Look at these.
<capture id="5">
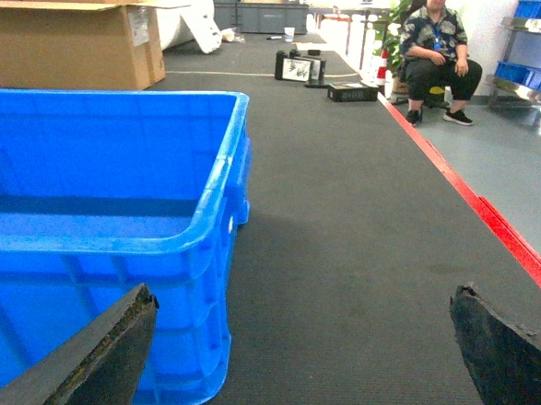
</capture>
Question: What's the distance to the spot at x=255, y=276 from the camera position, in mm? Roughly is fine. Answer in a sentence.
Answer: It's 423 millimetres away.

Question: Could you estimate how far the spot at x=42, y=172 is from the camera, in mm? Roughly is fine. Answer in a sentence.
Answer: It's roughly 529 millimetres from the lens.

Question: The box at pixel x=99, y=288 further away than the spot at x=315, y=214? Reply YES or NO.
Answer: NO

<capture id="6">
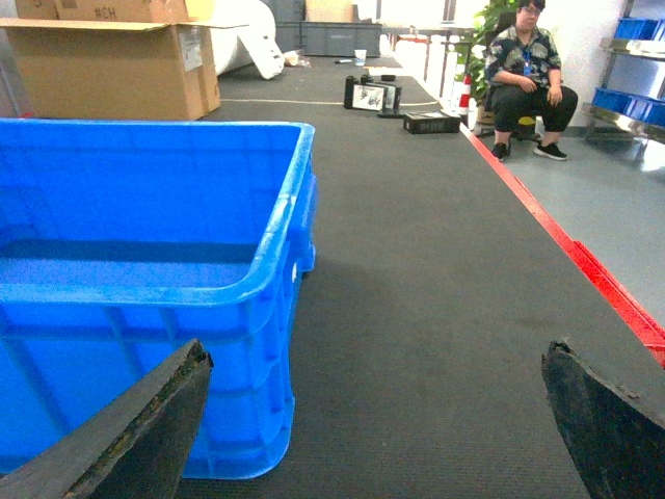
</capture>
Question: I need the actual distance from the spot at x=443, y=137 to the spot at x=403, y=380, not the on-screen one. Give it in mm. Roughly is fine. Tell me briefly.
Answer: 863 millimetres or so.

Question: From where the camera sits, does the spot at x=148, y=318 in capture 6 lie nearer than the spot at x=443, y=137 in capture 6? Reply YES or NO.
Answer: YES

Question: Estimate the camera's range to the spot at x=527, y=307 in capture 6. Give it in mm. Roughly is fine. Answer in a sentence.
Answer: The spot at x=527, y=307 in capture 6 sits about 469 millimetres away.

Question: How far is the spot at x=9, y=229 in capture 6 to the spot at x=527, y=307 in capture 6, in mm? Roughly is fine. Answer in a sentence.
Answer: It comes to 656 millimetres.

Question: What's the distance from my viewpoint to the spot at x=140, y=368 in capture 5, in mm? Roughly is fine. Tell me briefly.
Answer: Somewhere near 93 millimetres.

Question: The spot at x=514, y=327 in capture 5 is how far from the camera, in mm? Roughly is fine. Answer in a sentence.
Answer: The depth is 79 millimetres.

